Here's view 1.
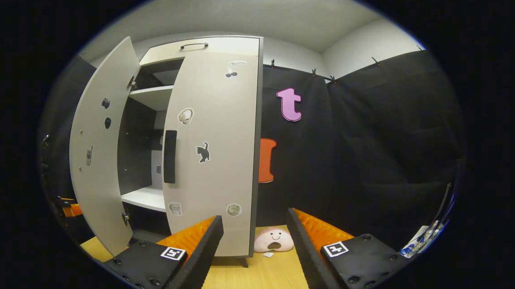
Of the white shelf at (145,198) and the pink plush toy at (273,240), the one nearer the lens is the white shelf.
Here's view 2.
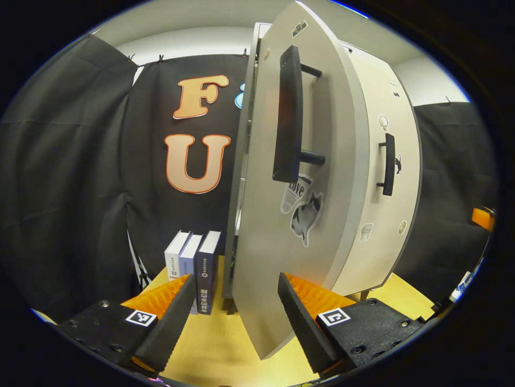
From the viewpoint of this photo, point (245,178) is 0.324 m away.
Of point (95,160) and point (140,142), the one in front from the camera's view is point (95,160).
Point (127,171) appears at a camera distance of 0.667 m.
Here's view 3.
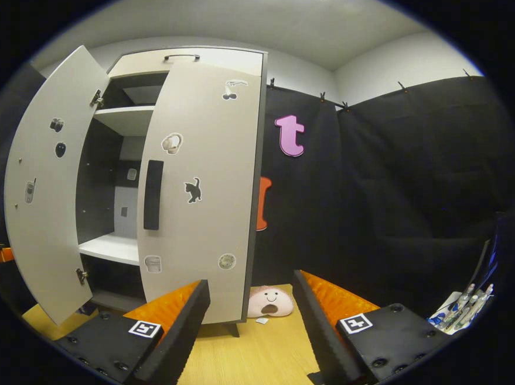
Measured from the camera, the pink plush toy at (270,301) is 0.602 m away.
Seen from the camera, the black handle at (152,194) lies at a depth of 0.345 m.
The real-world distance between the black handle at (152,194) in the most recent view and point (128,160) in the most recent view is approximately 0.449 m.
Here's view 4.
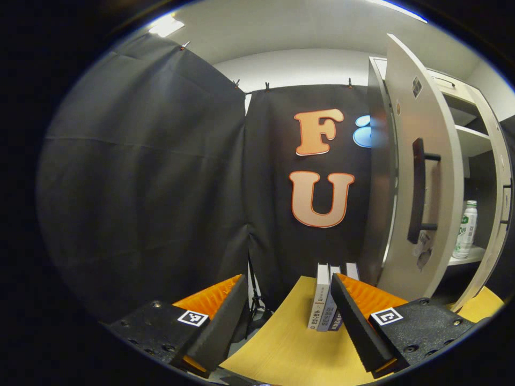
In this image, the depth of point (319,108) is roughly 0.831 m.
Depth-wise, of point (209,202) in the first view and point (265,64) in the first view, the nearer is point (209,202) in the first view.
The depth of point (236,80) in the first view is 0.421 m.
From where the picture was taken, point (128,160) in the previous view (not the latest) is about 0.630 m away.
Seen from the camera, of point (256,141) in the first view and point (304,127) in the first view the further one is point (304,127) in the first view.
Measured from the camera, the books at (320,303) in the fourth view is 0.347 m away.
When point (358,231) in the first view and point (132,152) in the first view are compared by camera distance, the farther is point (358,231) in the first view.
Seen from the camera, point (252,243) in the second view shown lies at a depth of 0.259 m.
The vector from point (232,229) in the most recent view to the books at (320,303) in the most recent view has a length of 0.573 m.
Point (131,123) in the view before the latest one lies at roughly 0.483 m from the camera.
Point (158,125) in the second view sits 0.703 m from the camera.
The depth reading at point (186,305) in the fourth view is 0.084 m.
